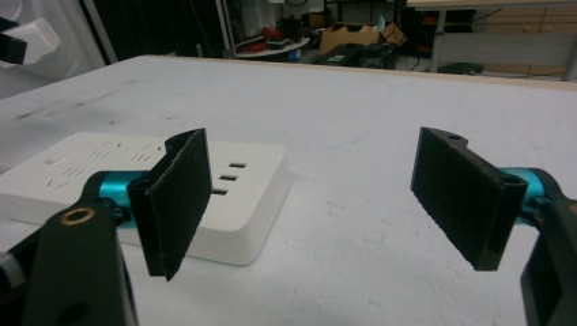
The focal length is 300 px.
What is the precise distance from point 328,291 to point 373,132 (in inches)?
6.62

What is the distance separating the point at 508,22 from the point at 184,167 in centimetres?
217.8

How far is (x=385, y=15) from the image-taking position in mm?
2761

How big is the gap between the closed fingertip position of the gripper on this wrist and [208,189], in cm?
4.1

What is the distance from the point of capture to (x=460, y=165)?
0.280ft

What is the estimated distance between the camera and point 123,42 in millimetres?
1553

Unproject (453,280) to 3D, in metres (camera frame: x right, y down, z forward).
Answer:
(0.084, 0.059, 0.147)

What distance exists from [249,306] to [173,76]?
456 mm

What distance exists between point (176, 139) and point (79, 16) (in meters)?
1.726

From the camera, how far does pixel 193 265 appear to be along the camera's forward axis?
17.2cm

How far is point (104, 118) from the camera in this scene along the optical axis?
37.8cm

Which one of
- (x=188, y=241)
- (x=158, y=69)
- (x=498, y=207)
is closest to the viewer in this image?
(x=498, y=207)

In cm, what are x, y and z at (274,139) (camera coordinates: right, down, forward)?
(-1.3, -2.4, 28.5)

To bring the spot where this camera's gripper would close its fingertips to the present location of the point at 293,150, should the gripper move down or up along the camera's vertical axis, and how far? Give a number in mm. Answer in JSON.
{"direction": "up", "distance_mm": 20}

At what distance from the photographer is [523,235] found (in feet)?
0.539

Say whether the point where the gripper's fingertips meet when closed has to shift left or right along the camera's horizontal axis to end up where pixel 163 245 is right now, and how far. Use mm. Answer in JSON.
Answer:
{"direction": "left", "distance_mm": 42}

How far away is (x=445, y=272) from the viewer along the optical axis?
0.497 ft

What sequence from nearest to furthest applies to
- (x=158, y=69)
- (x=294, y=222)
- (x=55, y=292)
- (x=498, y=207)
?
(x=55, y=292), (x=498, y=207), (x=294, y=222), (x=158, y=69)

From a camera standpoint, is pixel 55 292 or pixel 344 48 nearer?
pixel 55 292

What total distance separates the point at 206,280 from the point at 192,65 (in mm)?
475

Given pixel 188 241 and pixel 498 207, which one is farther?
pixel 188 241

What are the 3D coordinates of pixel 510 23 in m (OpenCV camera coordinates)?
(1.260, -0.791, 1.652)

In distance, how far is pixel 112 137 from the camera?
260 mm

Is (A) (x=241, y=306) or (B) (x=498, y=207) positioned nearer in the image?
(B) (x=498, y=207)

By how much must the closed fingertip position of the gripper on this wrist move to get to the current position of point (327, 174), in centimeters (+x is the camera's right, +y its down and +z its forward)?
(2.2, 0.0, 11.8)

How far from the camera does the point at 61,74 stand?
142.1 cm

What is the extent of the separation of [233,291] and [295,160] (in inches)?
4.84
